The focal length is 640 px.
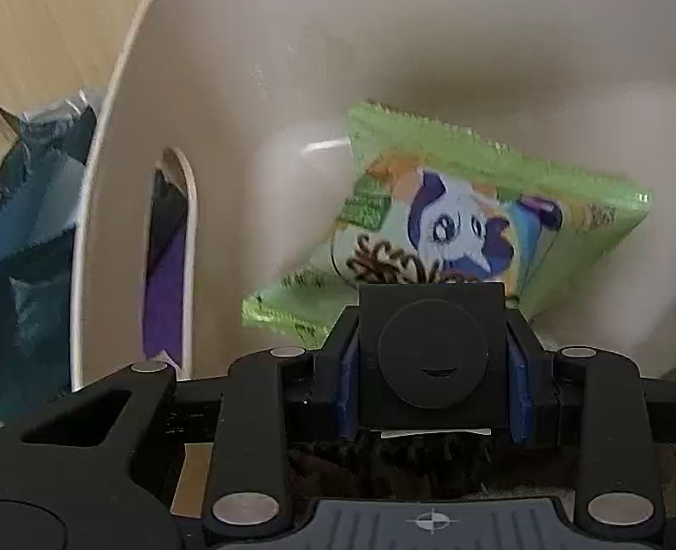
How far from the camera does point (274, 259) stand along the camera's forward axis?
0.807ft

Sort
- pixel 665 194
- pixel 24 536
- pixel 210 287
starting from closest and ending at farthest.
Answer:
pixel 24 536 → pixel 210 287 → pixel 665 194

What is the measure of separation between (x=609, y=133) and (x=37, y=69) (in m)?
0.249

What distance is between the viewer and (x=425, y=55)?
0.726 ft

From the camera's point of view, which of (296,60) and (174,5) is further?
(296,60)

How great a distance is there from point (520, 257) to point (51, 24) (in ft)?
0.669

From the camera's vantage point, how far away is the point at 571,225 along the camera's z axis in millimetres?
182

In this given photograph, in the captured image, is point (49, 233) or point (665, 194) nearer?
point (49, 233)

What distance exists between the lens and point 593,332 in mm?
221

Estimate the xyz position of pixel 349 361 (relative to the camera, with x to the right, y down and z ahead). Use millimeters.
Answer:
(2, 16, 117)

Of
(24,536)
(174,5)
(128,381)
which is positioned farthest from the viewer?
(174,5)

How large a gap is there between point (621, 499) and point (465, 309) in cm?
6.3

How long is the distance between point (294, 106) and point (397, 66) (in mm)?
42

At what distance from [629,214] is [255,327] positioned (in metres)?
0.130

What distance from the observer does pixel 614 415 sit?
81 millimetres

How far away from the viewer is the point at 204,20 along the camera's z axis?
184mm

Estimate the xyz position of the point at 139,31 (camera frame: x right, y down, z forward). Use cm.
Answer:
(-5.7, -6.4, 16.2)

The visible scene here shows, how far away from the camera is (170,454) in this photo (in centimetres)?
9.3

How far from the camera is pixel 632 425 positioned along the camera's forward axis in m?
0.078

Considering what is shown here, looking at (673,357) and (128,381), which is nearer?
(128,381)

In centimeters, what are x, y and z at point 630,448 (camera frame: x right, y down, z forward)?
(3.6, 2.3, 7.3)

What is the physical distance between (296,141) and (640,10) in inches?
5.71

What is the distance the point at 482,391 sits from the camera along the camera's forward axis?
0.386 ft
